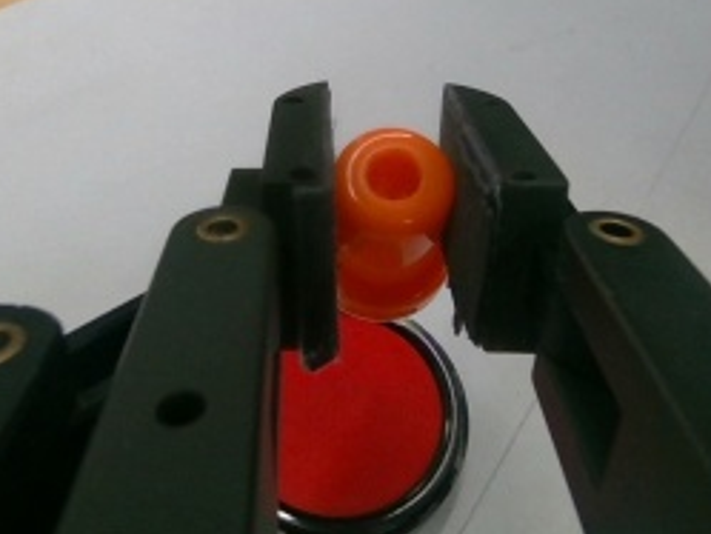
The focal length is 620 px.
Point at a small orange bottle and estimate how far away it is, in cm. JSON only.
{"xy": [395, 189], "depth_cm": 9.8}
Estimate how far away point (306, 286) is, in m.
0.080
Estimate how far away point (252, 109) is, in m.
0.260
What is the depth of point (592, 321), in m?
0.065
